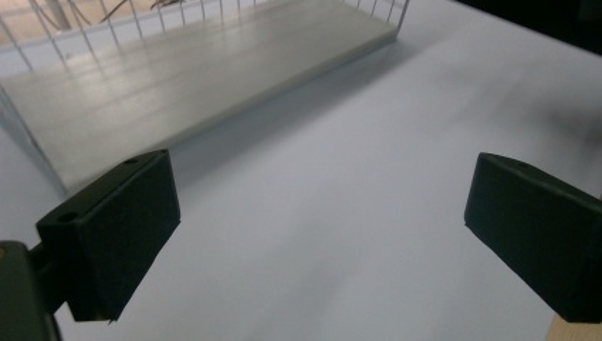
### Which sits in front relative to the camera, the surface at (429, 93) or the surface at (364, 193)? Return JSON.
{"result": "surface at (364, 193)"}

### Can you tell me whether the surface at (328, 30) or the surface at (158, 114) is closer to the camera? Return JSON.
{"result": "surface at (158, 114)"}

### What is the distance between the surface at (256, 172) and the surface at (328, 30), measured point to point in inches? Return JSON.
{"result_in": 9}

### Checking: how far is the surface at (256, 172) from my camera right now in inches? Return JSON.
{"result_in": 9}

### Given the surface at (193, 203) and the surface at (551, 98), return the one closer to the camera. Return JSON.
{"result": "surface at (193, 203)"}

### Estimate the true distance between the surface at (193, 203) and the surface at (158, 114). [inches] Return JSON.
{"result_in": 3}

